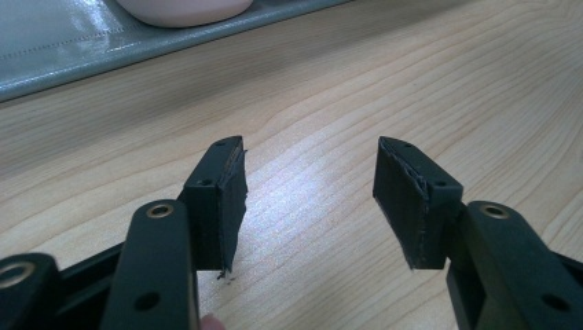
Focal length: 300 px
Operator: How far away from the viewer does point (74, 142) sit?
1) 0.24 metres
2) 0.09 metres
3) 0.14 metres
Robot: 3) 0.14 metres
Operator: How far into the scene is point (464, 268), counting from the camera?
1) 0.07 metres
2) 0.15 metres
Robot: 1) 0.07 metres
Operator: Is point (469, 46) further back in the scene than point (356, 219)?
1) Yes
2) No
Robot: 1) Yes
